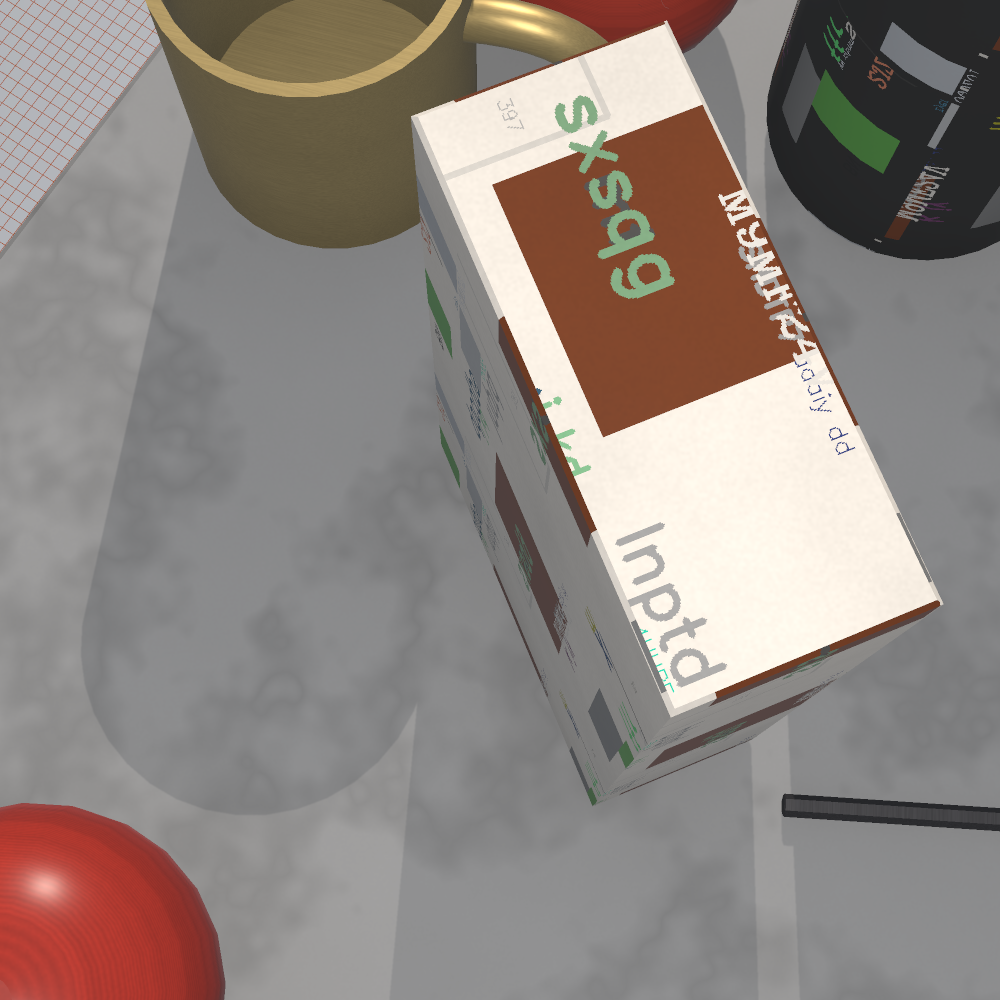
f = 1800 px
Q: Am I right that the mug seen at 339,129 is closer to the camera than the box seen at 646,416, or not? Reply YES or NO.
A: NO
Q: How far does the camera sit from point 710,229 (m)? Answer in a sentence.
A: Point 710,229 has a depth from the camera of 0.247 m.
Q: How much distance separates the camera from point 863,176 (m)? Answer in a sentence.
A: From the lens, point 863,176 is about 0.397 m away.
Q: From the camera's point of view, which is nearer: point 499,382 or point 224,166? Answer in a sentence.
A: Between point 224,166 and point 499,382, the nearer to the camera turns out to be point 499,382.
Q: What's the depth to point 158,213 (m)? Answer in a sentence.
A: From the lens, point 158,213 is about 0.436 m away.
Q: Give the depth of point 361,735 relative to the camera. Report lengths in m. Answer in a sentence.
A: The z-distance from the camera to point 361,735 is 0.407 m.
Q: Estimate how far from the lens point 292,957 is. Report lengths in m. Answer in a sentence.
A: The z-distance from the camera to point 292,957 is 0.395 m.
